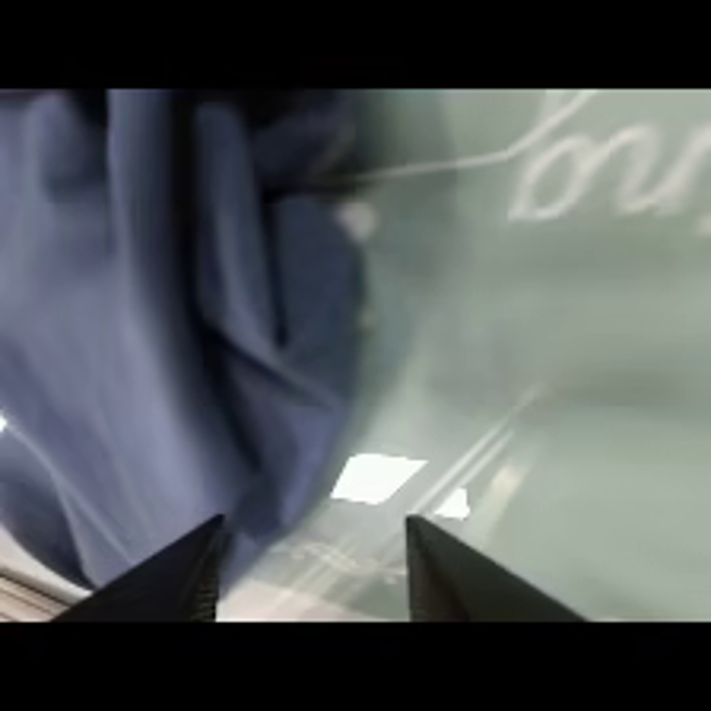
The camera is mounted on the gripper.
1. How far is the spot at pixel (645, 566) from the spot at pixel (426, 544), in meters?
0.054
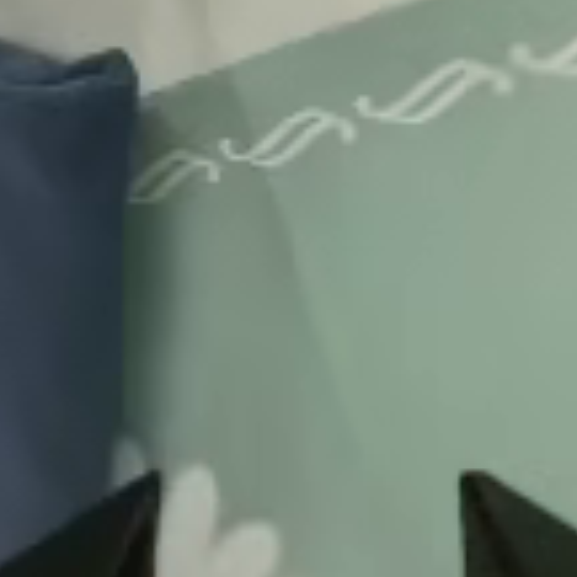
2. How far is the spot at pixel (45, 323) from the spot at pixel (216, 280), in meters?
0.048
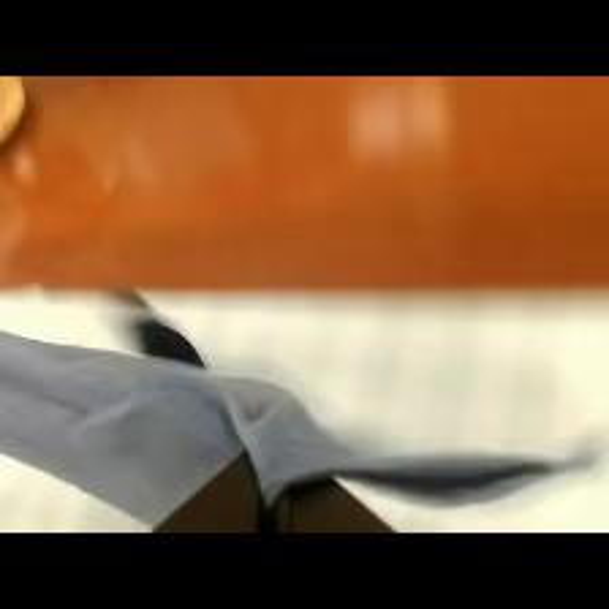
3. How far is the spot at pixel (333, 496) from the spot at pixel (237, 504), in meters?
0.024
